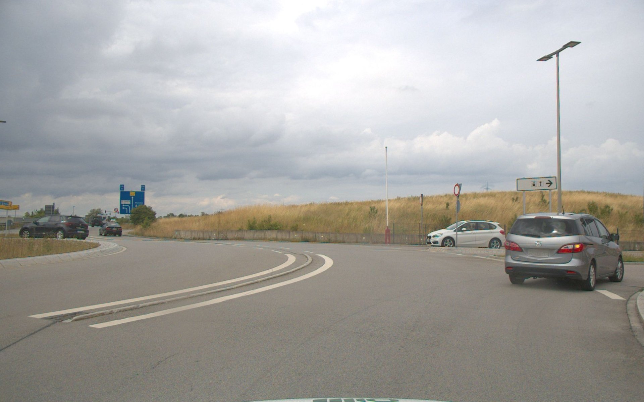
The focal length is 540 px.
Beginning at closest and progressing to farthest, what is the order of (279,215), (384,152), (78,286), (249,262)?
(78,286), (249,262), (384,152), (279,215)

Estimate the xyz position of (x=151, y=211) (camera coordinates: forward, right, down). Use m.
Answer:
(78.54, -25.45, 1.94)

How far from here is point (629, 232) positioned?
4517cm

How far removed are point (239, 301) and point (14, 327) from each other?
338cm

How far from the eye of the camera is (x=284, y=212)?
4972 cm

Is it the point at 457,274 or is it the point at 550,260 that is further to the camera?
the point at 457,274

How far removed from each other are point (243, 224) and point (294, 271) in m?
34.9

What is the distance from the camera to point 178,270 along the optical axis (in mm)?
14370

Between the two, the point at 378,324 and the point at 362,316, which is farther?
the point at 362,316

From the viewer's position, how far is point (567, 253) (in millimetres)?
10956

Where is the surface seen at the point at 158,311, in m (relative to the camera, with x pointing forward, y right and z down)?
(8.32, -2.59, 1.67)

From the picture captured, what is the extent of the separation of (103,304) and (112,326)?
5.88 ft

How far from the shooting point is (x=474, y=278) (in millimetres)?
13537

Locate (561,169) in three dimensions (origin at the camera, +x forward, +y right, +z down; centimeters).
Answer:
(2167, 938, -107)

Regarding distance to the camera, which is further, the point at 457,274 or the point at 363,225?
the point at 363,225

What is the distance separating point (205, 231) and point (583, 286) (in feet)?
131

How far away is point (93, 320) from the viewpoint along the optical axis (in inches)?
299

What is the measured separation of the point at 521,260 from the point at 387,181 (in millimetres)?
22916

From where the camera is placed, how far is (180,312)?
822 centimetres

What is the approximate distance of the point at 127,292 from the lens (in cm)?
1032

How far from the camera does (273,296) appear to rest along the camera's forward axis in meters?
9.93

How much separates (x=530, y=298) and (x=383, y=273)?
16.2 feet

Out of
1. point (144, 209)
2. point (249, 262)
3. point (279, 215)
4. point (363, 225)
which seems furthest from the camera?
point (144, 209)
